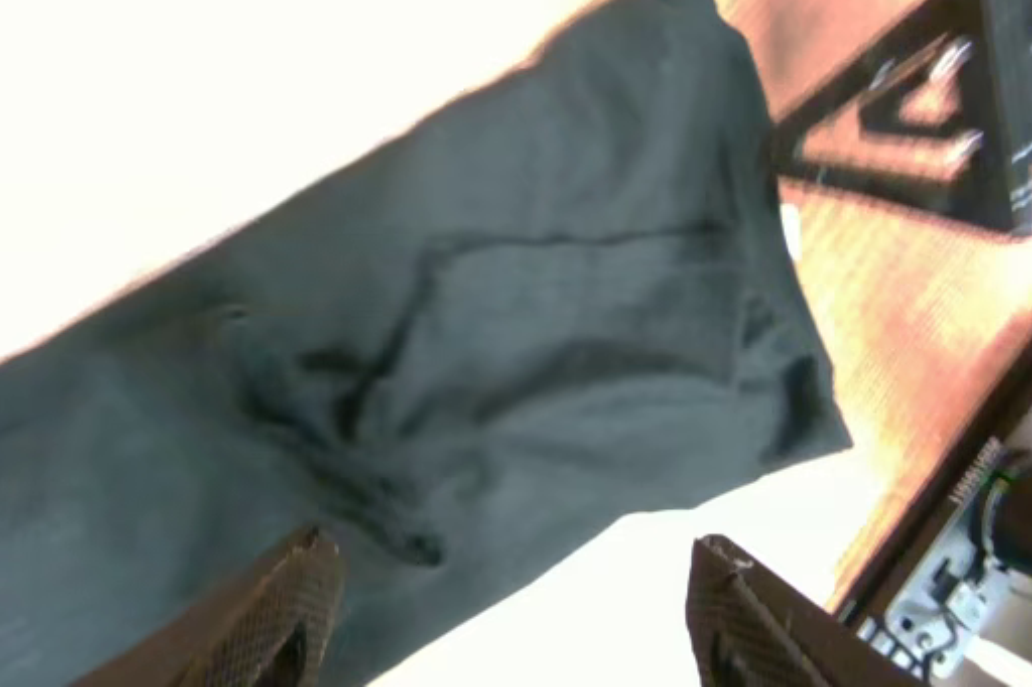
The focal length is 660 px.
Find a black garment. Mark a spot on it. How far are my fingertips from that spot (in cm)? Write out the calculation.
Where the fingertips would meet: pixel (507, 558), depth ≈ 9.5 cm
Black garment: pixel (486, 355), depth ≈ 28.0 cm
Ahead = object depth - fingertip depth = 28.0 - 9.5 = 18.5 cm
Right of the fingertips ≈ -1.1 cm
Down from the fingertips ≈ -2.1 cm
Straight-line distance = √(ahead² + right² + down²) = √(18.5² + (-1.1)² + (-2.1)²) = 18.7 cm
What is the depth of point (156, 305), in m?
0.239
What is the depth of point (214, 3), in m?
0.237
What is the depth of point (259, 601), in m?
0.069
